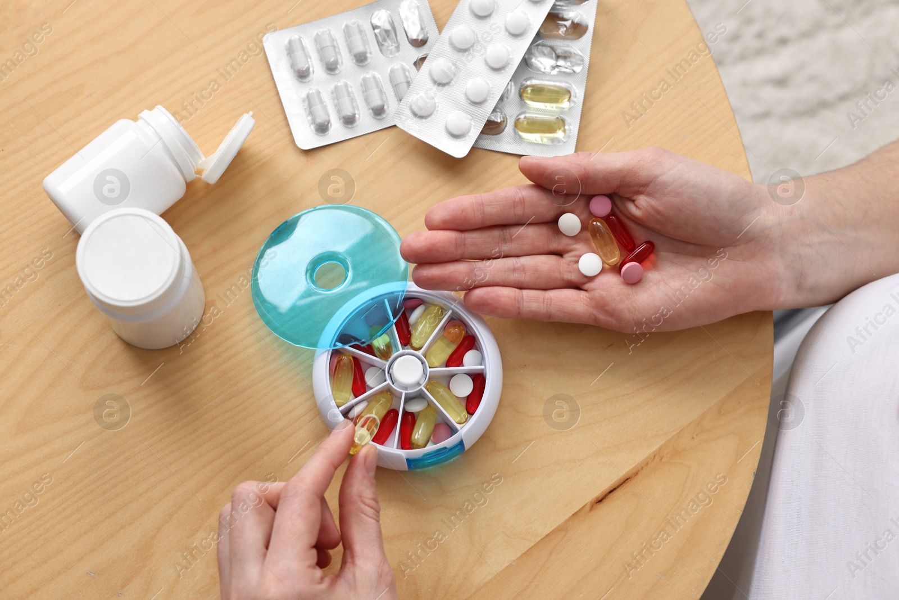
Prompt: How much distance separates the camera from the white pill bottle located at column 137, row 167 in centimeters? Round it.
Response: About 38 cm.

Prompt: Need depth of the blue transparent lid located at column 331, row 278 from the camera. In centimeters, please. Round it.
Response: About 40 cm.

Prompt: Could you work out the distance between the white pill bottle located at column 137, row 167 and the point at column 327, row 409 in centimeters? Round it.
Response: About 14 cm.

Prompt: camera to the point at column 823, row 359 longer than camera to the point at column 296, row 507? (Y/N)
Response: Y.

